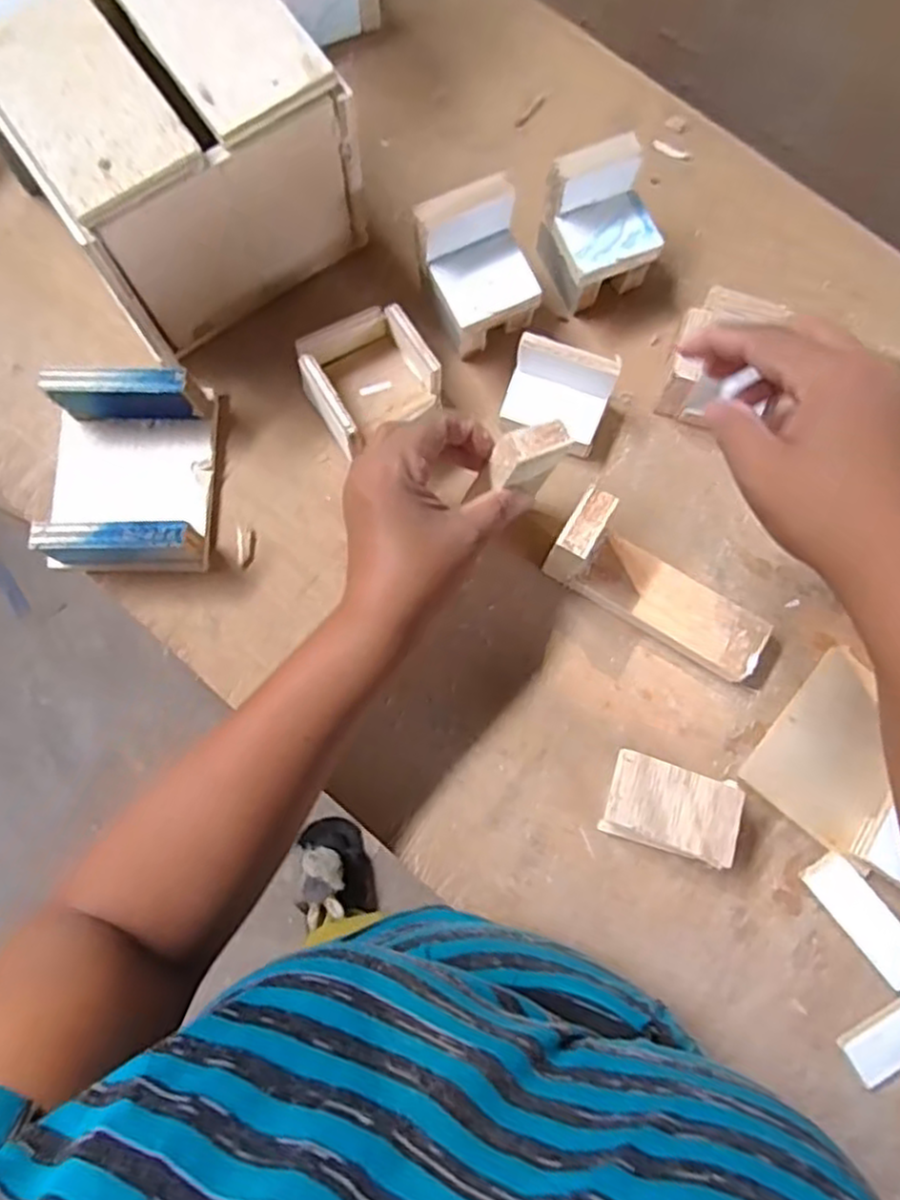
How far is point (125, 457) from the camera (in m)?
0.422
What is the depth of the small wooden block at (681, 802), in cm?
42.3
